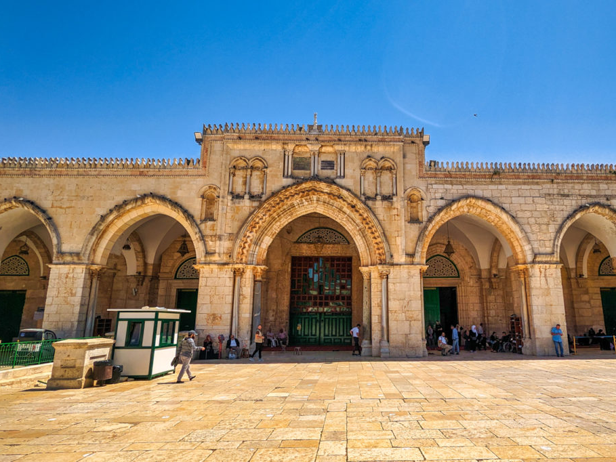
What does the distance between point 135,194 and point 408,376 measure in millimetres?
10891

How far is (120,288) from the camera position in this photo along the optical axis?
55.5ft

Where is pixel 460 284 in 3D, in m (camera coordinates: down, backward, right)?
(2.46, -17.07, 6.96)

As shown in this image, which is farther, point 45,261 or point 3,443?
point 45,261

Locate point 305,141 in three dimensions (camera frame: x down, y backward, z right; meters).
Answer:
(-3.28, -13.74, -0.07)

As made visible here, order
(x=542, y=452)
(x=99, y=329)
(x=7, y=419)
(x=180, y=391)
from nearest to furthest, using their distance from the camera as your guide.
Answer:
(x=542, y=452) < (x=7, y=419) < (x=180, y=391) < (x=99, y=329)

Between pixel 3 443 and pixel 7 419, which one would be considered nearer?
pixel 3 443

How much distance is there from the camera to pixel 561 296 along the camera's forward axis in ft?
42.0

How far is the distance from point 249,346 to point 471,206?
30.2 feet

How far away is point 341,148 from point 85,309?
10.6m

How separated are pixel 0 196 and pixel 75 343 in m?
9.61

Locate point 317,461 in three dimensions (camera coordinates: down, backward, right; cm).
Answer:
(208, -339, 9)

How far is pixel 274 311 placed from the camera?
1627 cm

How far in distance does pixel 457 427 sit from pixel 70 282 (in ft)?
42.8

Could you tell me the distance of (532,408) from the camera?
207 inches

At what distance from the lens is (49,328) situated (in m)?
12.5

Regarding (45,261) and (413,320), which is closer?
(413,320)

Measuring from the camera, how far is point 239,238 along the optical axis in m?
13.0

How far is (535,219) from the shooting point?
13225mm

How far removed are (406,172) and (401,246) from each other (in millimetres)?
2807

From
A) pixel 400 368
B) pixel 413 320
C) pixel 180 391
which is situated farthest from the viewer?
pixel 413 320

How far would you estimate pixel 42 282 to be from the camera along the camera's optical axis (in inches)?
668

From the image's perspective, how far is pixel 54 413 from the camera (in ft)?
17.4
